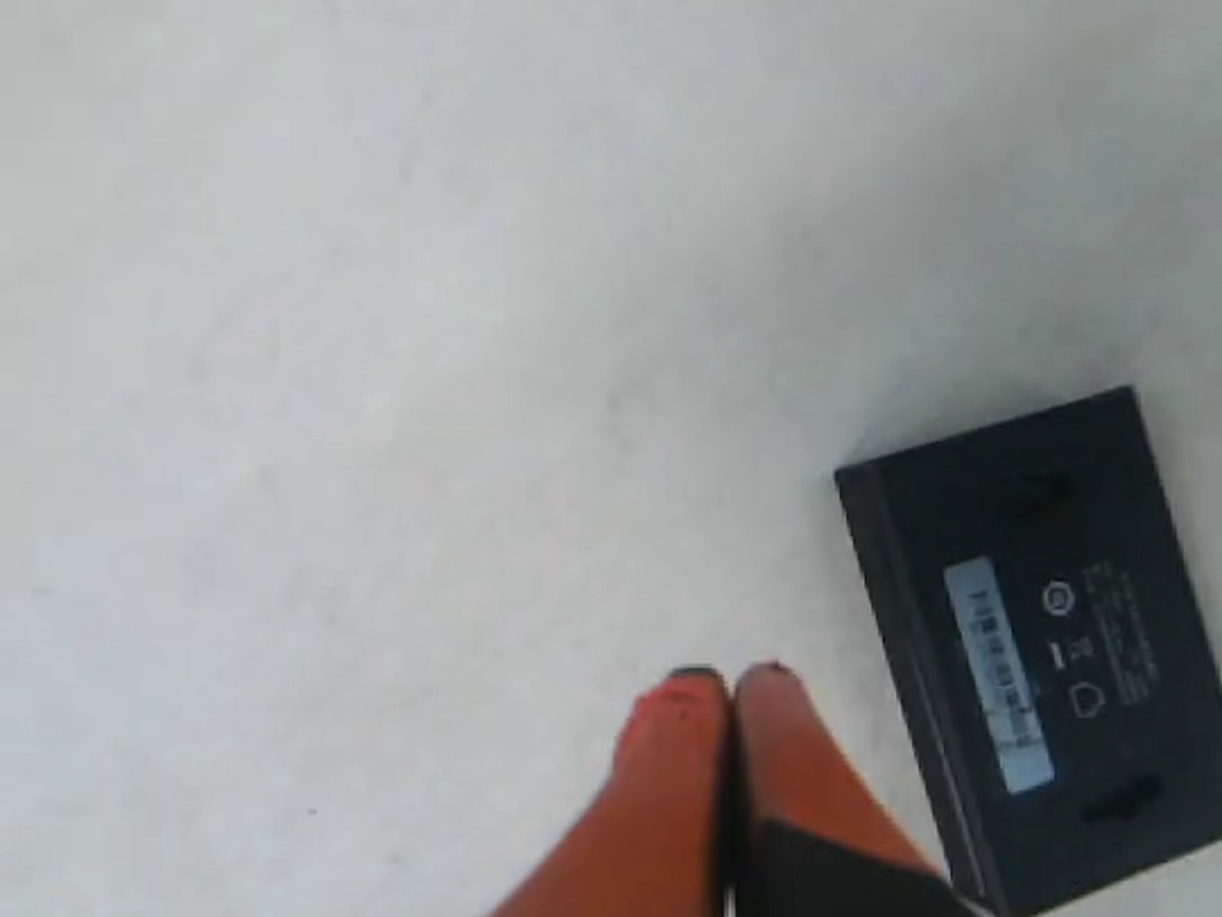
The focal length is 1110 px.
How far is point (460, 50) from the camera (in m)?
0.200
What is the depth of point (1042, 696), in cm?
19.3
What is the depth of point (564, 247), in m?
0.203
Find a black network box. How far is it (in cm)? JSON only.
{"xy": [1064, 703], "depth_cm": 19.4}
